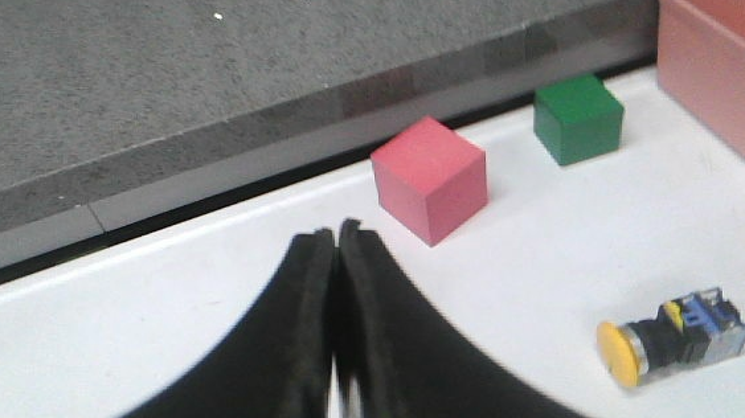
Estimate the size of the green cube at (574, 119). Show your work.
Actual size ≈ 7.1 cm
Edge pixels: (535, 132), (621, 105)
Size in the image = √((621 - 535)² + (132 - 105)²) = 90 px
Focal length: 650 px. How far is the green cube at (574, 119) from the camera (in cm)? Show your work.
Depth = focal length · actual size / size in the image = 650 · 7.1 / 90 = 51.3 cm
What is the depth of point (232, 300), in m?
0.485
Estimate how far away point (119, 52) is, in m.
0.590
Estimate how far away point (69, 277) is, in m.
0.530
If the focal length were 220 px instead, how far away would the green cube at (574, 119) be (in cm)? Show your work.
Depth = focal length · actual size / size in the image = 220 · 7.1 / 90 = 17.4 cm
